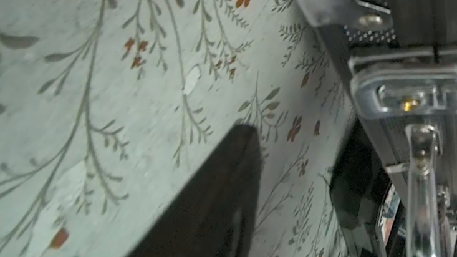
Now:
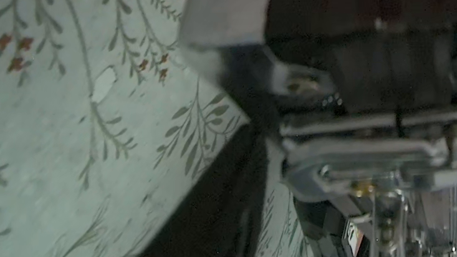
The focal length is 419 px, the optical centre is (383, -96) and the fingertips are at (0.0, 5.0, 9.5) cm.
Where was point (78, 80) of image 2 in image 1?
[175, 75]
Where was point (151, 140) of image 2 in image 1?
[222, 128]
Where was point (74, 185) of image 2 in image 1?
[170, 163]
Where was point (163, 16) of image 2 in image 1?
[233, 23]
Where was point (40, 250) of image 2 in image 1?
[147, 214]
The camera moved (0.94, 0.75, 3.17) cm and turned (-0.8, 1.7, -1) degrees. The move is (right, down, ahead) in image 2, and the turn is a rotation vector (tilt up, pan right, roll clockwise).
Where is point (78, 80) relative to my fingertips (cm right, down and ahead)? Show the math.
Same point in image 1: (175, 75)
Lens distortion: small
Without the rotation = (175, 75) rotated by (0.8, -1.7, 1) degrees = (158, 67)
Parallax in x = 158 − 78 = 80 px
Pixels from centre = 158 − 383 = -225 px
Depth = (focal length × move right − pixels from centre × move ahead) ÷ parallax = (419 × 0.94 − (-225) × 3.17) ÷ 80 = (393.86 − (-713.25)) ÷ 80 = 1107.11 ÷ 80 = 13.8 cm
Right of the camera ≈ -10.0 cm
Down from the camera ≈ 5.5 cm
Offset = (right, down, depth) − fingertips = (-10.0, 5.5, 13.8) − (0.0, 5.0, 9.5) = (-10.0, 0.5, 4.3) cm
Between the fingers? no
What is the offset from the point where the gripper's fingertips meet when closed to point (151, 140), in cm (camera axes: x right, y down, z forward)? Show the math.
Same point in image 1: (222, 128)
Lens distortion: small
Without the rotation = (222, 128) rotated by (0.8, -1.7, 1) degrees = (205, 120)
Parallax in x = 205 − 151 = 54 px
Pixels from centre = 205 − 383 = -178 px
Depth = (focal length × move right − pixels from centre × move ahead) ÷ parallax = (419 × 0.94 − (-178) × 3.17) ÷ 54 = (393.86 − (-564.26)) ÷ 54 = 958.12 ÷ 54 = 17.7 cm
Right of the camera ≈ -9.7 cm
Down from the camera ≈ 9.3 cm
Offset = (right, down, depth) − fingertips = (-9.7, 9.3, 17.7) − (0.0, 5.0, 9.5) = (-9.7, 4.3, 8.2) cm
Between the fingers? no
